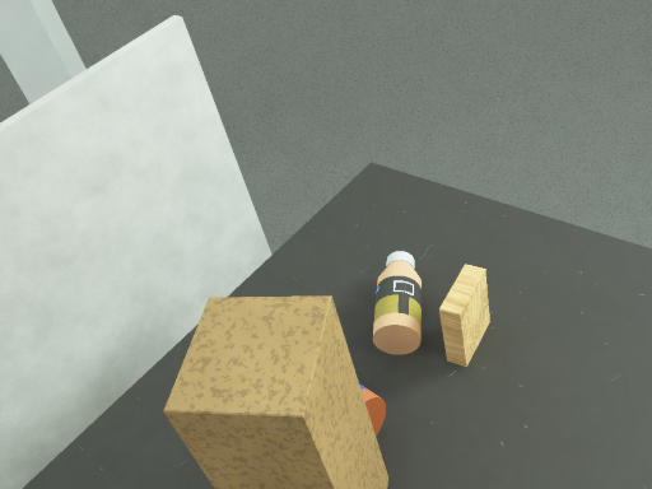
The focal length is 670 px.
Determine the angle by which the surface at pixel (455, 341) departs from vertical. approximately 0 deg
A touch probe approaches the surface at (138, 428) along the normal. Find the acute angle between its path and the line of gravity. approximately 0 deg
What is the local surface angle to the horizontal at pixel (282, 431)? approximately 90 deg
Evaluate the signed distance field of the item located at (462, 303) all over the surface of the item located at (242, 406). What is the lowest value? approximately 13 centimeters
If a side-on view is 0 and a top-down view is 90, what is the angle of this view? approximately 41 deg
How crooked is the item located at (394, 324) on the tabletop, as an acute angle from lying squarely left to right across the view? approximately 83 deg
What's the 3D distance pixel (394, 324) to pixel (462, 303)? approximately 7 centimeters
